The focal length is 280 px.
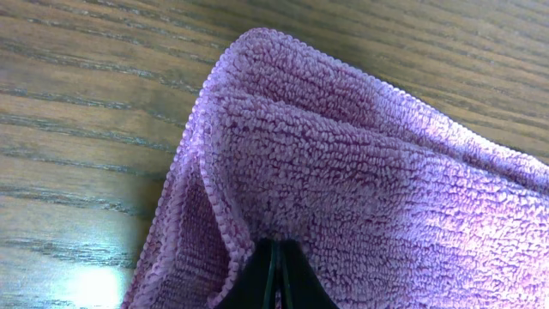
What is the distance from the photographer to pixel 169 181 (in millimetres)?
89

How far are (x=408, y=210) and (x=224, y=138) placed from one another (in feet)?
0.24

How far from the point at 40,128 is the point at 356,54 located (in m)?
0.11

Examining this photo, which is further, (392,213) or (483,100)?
(483,100)

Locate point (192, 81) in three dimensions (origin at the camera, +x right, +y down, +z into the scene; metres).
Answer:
(-0.029, -0.025, 0.096)

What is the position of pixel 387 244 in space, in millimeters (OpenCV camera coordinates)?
(41, 33, 103)

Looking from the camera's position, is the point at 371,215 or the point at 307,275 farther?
the point at 371,215

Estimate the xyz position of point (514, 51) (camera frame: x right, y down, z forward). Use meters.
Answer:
(0.115, -0.050, 0.133)

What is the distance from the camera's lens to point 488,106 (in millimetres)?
128

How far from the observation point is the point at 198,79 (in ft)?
0.32

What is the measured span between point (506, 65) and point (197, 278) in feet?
0.54

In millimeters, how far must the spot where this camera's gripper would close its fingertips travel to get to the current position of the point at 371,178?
43

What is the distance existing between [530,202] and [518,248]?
0.067 feet

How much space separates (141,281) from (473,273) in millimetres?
127

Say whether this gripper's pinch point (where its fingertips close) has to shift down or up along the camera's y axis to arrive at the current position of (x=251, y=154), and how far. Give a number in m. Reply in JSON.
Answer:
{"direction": "up", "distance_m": 0.034}

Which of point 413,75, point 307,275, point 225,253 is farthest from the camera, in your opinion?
point 413,75

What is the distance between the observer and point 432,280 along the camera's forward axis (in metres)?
0.11

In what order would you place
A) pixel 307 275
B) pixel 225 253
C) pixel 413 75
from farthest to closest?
pixel 413 75
pixel 225 253
pixel 307 275

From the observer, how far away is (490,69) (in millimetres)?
129

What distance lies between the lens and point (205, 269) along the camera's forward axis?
0.09 m

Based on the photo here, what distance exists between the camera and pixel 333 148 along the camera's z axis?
0.306 feet

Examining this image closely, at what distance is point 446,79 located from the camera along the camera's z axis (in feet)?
0.40

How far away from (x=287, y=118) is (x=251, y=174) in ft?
0.07

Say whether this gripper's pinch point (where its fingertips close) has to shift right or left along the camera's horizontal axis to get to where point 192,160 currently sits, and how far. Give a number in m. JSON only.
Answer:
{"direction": "left", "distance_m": 0.025}

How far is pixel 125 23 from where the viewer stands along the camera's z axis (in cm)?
9.1

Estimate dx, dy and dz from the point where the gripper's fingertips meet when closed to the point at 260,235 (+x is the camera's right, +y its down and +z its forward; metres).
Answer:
(-0.004, -0.007, -0.004)

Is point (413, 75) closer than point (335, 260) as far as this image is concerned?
No
